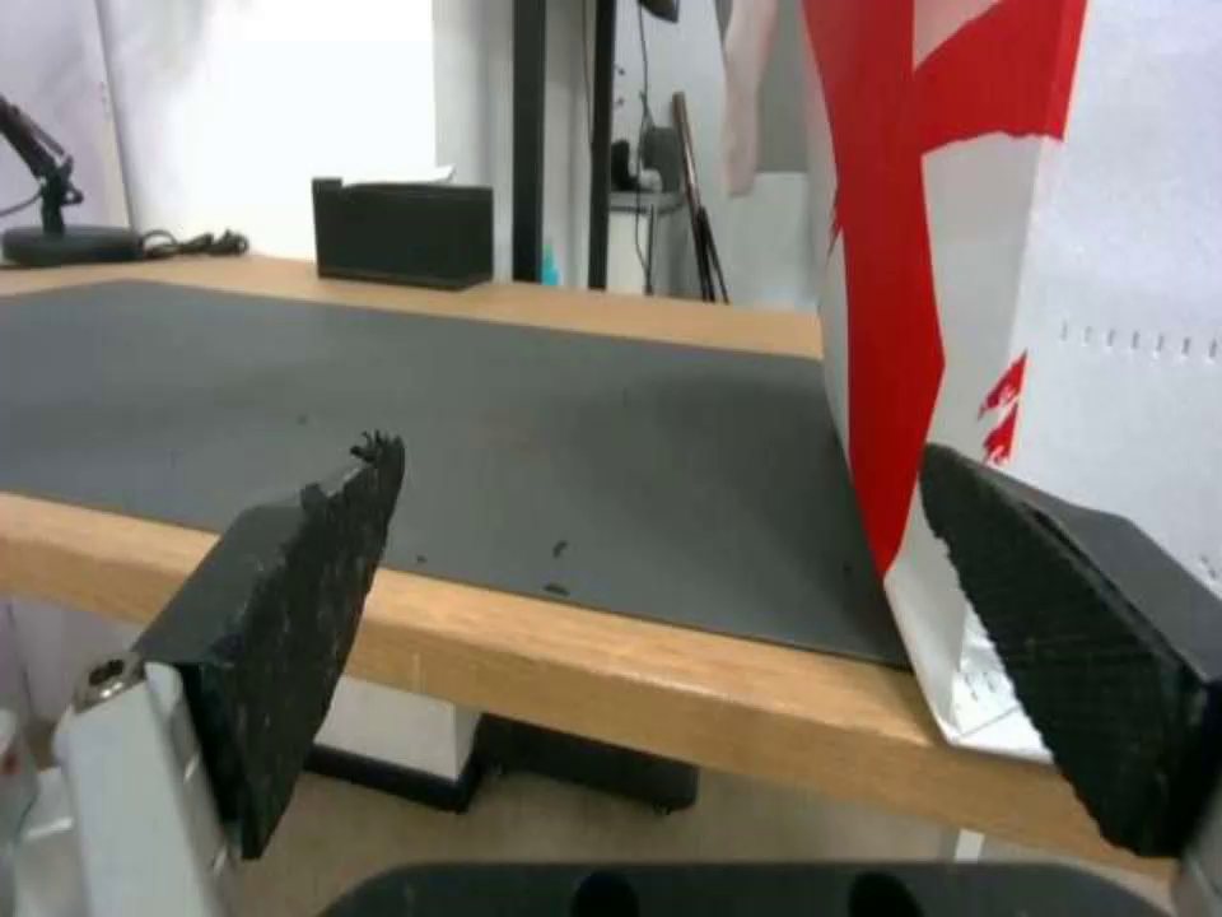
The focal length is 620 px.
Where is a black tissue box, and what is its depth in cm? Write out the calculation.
Pixel: (388, 233)
Endpoints: (314, 229), (491, 239)
Apparent size = sqrt((491 - 314)**2 + (239 - 229)**2) = 177 px
Physical size ~ 22.6 cm
Distance from the camera = focal length * physical size / apparent size = 620 * 22.6 / 177 = 79.2 cm
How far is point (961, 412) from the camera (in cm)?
18.1
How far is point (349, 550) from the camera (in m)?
0.108
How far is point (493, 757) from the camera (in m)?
1.241
